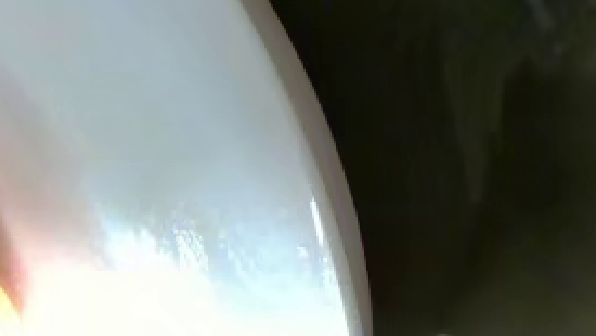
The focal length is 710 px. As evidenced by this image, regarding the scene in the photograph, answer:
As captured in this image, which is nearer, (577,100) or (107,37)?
(577,100)

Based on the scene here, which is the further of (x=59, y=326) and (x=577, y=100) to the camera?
(x=59, y=326)

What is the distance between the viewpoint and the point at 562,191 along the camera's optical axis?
3.48 inches

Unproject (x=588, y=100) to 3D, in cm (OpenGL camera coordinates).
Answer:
(3.6, 0.8, -8.3)

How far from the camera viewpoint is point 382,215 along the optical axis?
0.10m

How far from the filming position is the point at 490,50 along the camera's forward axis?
0.286 ft

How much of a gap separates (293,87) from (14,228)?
7.0 centimetres

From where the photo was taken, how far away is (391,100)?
96 mm

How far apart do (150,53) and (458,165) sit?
0.05 m

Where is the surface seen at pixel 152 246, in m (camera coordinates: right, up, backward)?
(-0.024, -0.013, -0.121)

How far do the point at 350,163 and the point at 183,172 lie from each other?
0.03 metres

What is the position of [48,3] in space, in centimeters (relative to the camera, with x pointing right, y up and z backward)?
(-3.7, 2.5, -10.9)

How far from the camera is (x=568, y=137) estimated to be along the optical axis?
8.6cm

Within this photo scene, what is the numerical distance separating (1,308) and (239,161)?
0.07 metres

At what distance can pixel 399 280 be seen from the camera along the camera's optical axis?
0.341 feet

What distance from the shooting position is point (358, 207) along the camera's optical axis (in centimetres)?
10.3

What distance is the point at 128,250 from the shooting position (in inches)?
4.87

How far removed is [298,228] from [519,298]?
33 mm

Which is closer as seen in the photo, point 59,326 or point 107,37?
point 107,37

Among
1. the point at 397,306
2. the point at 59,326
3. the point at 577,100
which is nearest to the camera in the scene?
the point at 577,100

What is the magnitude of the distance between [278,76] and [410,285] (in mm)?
36

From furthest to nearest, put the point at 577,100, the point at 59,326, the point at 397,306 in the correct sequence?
the point at 59,326 → the point at 397,306 → the point at 577,100

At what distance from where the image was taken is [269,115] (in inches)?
3.87
